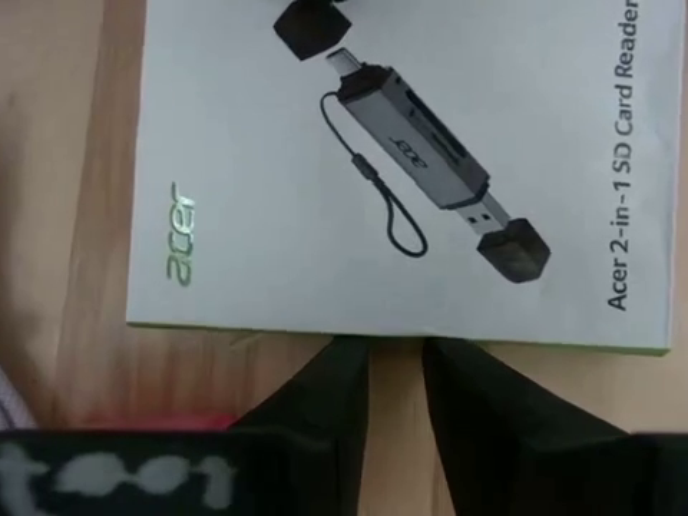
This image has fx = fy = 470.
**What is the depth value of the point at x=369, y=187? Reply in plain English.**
The estimated depth of the point at x=369, y=187 from the camera is 0.094 meters.

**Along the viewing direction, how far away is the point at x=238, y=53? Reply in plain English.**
The depth of the point at x=238, y=53 is 0.095 meters.

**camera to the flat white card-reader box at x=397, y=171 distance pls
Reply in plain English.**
Looking through the camera, the flat white card-reader box at x=397, y=171 is about 0.094 meters away.

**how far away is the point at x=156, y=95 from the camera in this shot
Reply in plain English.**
The z-distance from the camera to the point at x=156, y=95 is 0.095 meters.

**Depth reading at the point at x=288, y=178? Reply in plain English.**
The distance between the camera and the point at x=288, y=178 comes out to 0.094 meters.

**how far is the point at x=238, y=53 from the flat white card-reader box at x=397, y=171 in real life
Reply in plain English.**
The distance from the flat white card-reader box at x=397, y=171 to the point at x=238, y=53 is 0.040 meters.

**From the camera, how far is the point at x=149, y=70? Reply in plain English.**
The camera is separated from the point at x=149, y=70 by 0.095 meters.

